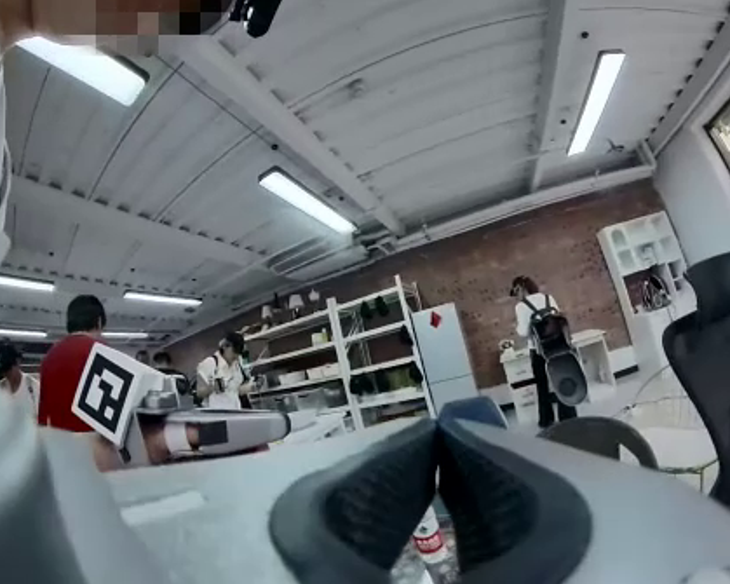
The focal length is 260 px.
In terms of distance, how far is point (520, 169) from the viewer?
2.58m

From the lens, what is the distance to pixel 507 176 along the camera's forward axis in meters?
2.71

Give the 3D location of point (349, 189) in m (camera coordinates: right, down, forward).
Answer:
(-0.178, -0.984, 2.458)

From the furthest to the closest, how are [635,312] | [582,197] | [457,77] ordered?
1. [582,197]
2. [635,312]
3. [457,77]

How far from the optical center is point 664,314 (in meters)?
1.54

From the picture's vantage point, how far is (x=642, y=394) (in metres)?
1.49

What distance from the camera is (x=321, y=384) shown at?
349.7cm

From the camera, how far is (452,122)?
1.92 meters

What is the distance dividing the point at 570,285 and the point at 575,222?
2.880 feet

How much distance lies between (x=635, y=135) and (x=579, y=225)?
1.44m

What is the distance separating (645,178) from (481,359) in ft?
11.72

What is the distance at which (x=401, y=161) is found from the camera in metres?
2.39

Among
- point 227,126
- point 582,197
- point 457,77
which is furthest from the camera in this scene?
point 582,197

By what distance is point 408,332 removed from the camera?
2.90 m

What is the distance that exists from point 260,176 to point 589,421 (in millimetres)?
2411

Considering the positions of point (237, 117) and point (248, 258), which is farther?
point (248, 258)

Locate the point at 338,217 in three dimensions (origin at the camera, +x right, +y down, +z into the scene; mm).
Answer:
(-267, -718, 2517)

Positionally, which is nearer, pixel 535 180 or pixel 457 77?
pixel 457 77

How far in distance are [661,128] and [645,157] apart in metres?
0.48

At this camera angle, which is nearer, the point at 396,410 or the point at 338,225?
the point at 338,225

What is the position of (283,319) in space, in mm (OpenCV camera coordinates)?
(-1206, 404, 3909)

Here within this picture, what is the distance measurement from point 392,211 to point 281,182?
1726mm

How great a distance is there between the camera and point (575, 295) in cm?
252.2
